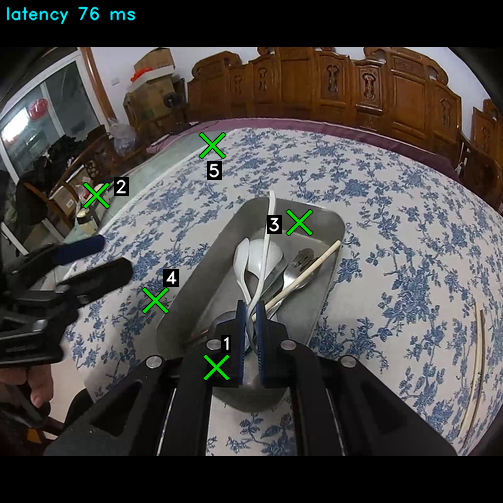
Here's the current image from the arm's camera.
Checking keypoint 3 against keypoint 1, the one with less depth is keypoint 1.
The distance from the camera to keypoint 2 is 41 cm.
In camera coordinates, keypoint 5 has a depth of 54 cm.
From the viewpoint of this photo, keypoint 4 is 23 cm away.
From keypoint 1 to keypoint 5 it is 63 cm.
